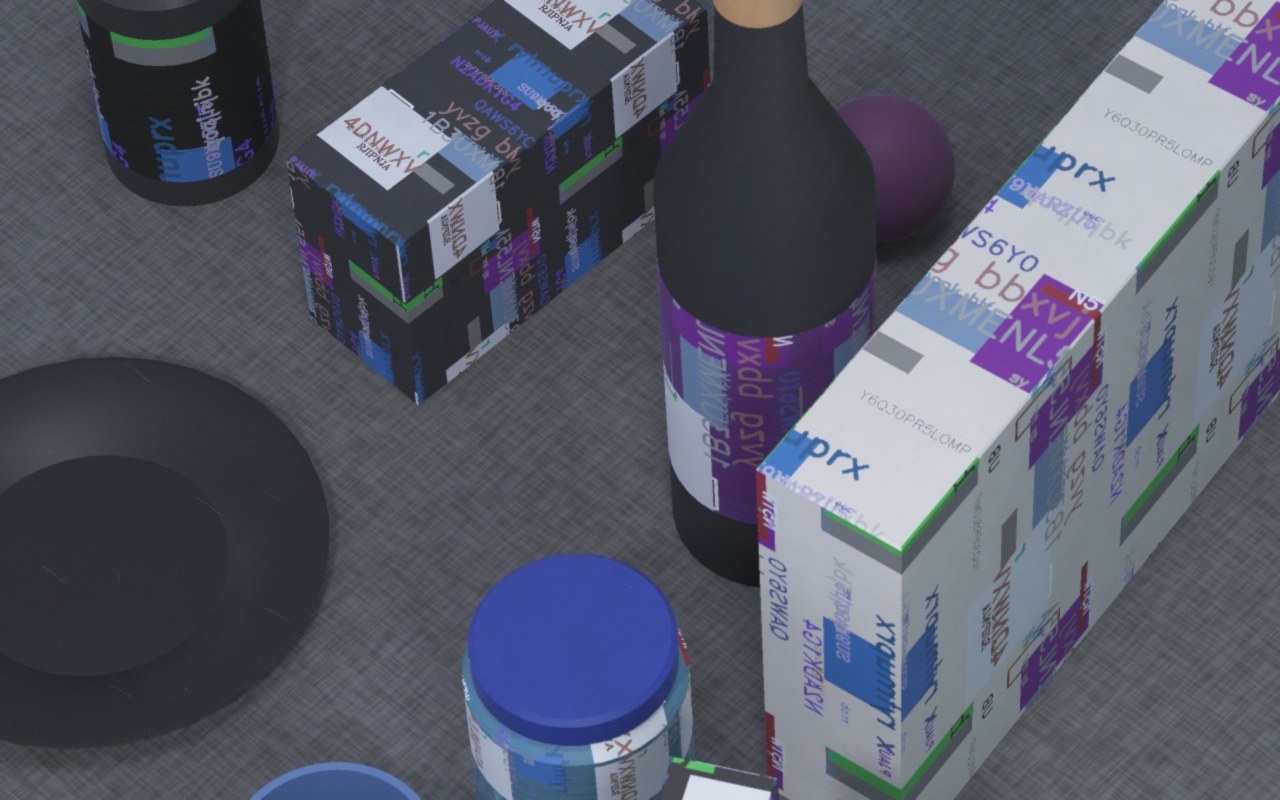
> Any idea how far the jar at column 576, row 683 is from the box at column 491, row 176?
Roughly 0.26 meters
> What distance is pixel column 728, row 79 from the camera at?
Roughly 1.62 meters
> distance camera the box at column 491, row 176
Roughly 1.81 meters
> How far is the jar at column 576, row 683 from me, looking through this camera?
Roughly 1.62 meters
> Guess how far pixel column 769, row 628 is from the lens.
Roughly 1.68 meters
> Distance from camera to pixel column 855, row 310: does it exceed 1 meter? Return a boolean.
True
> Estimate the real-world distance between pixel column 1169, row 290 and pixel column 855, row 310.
Roughly 0.11 meters
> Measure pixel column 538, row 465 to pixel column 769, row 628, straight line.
Roughly 0.20 meters
